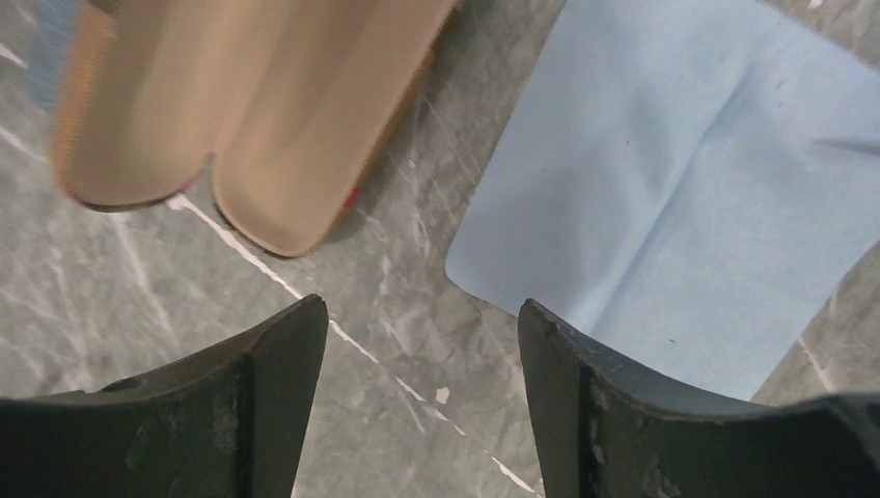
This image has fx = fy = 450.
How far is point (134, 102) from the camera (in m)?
0.152
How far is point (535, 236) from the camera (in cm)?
18.3
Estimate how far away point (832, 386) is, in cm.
16.8
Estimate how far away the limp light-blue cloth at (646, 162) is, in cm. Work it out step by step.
True span: about 13.4 cm
Edge pixels: (518, 102), (856, 261)
Span in pixels = sqrt((856 - 518)^2 + (261 - 102)^2) = 374 px
Depth = focal length * true span / span in pixels = 450 * 13.4 / 374 = 16.1 cm
